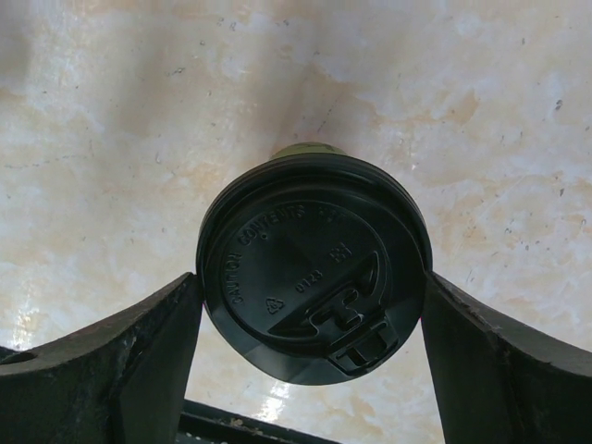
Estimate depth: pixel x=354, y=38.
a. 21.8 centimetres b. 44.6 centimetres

a

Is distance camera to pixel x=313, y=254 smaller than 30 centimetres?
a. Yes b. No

a

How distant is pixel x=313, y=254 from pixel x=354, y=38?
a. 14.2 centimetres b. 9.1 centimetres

a

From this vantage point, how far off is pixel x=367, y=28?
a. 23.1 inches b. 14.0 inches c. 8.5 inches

c

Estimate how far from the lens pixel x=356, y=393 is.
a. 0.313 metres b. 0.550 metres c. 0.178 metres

a

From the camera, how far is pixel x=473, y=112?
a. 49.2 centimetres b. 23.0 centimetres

b

